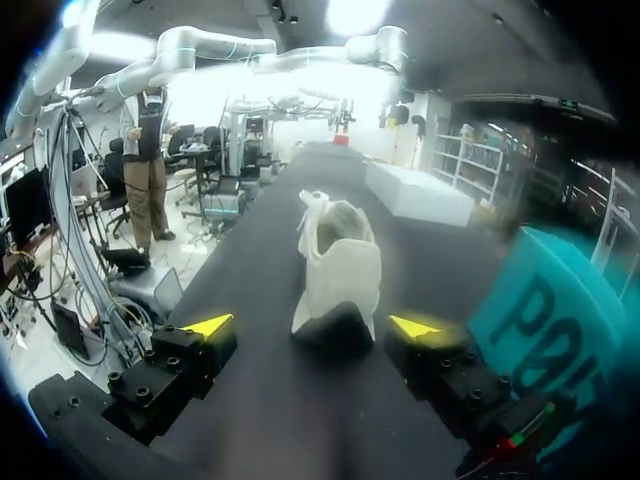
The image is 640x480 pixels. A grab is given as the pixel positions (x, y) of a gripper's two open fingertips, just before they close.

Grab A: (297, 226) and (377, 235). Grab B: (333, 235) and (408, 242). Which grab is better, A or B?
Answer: A

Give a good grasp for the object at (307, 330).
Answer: [[297, 233], [380, 239]]

